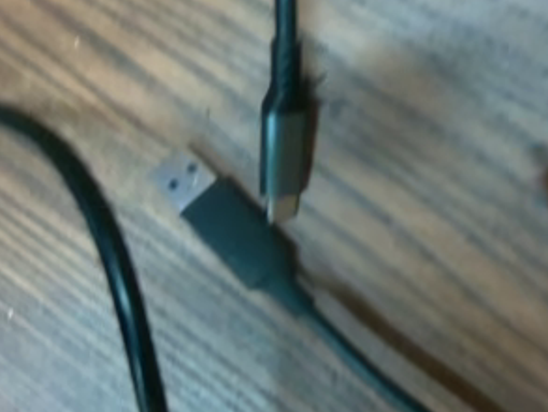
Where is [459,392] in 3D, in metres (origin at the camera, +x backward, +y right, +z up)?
(-0.148, 0.044, -0.044)

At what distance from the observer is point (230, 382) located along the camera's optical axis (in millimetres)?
158

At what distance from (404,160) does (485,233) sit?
0.025 metres

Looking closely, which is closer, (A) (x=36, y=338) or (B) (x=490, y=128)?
(B) (x=490, y=128)

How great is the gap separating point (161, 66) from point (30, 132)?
39 millimetres

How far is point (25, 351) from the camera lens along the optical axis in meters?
0.169

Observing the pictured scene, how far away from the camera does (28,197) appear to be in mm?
162

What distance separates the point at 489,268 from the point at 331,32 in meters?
0.066

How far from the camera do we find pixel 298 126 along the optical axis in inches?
5.30

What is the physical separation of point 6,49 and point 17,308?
7.0 cm

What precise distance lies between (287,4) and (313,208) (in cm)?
4.8

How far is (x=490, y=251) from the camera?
0.465 ft

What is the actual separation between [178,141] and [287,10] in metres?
0.043

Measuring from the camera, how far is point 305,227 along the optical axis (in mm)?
149

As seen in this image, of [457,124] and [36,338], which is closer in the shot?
[457,124]

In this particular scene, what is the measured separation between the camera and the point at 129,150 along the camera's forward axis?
155 mm

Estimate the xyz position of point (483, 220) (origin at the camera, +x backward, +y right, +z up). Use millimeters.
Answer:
(-141, 48, -3)

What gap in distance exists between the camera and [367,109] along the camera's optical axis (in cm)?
14.3

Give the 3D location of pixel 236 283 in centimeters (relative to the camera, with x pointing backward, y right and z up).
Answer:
(-15.5, -0.9, -1.9)

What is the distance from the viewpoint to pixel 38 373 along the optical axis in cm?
16.9
